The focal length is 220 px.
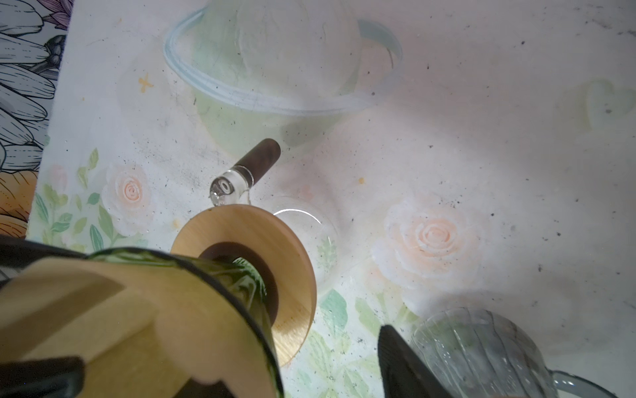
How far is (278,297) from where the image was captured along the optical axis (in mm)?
128

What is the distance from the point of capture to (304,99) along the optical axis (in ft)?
0.773

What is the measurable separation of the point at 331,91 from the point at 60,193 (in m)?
0.435

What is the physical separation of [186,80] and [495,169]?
34.2 centimetres

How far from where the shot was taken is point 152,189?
299 mm

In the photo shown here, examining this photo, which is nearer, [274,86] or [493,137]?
[493,137]

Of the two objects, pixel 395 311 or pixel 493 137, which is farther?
pixel 395 311

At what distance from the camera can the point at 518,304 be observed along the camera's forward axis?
20.3 cm

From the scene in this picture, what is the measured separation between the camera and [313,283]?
0.417 feet

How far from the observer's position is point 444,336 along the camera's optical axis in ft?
0.620

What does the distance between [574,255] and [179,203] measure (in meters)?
0.411

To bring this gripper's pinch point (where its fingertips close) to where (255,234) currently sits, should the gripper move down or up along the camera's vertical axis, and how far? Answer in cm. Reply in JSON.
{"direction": "up", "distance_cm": 3.7}

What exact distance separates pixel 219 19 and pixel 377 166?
237 millimetres

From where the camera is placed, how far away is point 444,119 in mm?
205

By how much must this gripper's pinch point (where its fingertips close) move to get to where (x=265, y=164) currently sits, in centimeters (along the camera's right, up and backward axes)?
(-3.9, 8.7, -9.4)

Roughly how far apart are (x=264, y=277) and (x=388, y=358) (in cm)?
7.5

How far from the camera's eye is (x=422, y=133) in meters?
0.210

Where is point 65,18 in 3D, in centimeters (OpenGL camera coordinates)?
(-38.4, 28.2, -34.9)

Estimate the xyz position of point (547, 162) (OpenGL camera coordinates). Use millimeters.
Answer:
(199, 39, -188)

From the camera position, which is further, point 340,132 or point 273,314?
point 340,132

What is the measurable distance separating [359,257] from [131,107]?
1.125ft

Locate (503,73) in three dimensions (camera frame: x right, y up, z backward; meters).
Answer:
(0.164, 0.110, -0.191)

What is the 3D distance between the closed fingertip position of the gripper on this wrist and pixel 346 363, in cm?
19.7

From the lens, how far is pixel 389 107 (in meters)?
0.216

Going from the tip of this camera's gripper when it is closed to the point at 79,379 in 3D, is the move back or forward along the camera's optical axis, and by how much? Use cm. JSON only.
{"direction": "back", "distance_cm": 2.6}
